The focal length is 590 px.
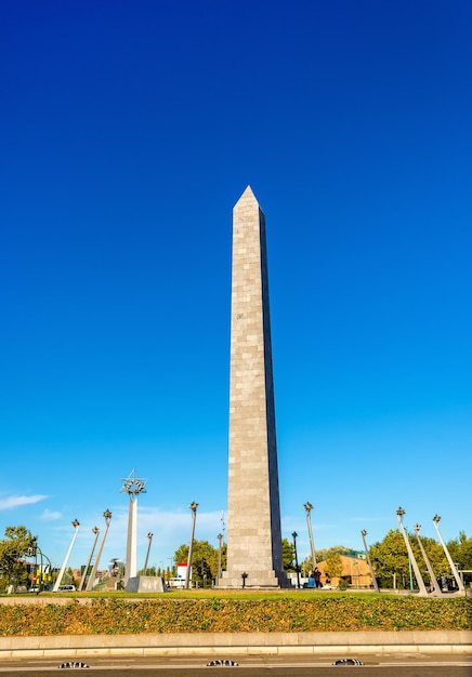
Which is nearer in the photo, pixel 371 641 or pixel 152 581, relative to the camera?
pixel 371 641

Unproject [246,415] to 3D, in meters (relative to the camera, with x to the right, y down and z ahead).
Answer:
(0.67, 5.04, 38.16)

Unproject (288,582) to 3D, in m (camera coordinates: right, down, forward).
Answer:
(3.37, 15.67, 37.62)

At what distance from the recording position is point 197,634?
68.8ft

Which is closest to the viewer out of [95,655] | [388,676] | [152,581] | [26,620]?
[388,676]

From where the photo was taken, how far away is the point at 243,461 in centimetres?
3731

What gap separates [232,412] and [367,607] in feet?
53.5

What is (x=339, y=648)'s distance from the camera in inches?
788

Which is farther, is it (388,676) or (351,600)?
(351,600)

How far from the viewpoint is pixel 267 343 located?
1598 inches

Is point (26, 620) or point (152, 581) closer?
point (26, 620)

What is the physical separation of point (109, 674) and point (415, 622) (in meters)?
12.9

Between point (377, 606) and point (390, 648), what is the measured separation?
16.4 ft

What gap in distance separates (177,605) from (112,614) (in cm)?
283

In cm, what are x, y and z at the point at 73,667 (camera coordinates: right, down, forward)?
(-482, 975, 1733)

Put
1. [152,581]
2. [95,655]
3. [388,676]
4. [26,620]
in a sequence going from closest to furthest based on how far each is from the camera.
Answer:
[388,676] < [95,655] < [26,620] < [152,581]

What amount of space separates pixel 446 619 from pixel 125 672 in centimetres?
1368

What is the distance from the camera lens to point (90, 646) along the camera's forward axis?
2092 cm

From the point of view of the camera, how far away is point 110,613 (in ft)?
80.9

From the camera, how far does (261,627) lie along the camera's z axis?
22.8 m

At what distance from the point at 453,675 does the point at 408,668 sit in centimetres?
146

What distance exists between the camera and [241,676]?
1492cm

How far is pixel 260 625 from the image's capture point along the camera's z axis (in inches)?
907
